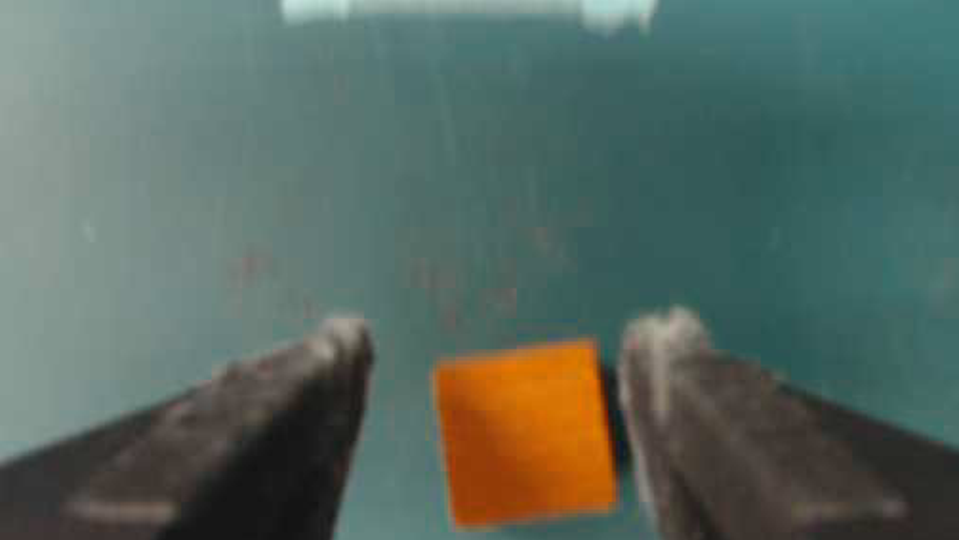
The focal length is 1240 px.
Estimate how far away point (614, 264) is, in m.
0.206
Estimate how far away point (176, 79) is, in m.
0.209
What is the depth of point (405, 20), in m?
0.213
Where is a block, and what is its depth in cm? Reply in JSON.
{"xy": [525, 434], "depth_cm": 18.7}
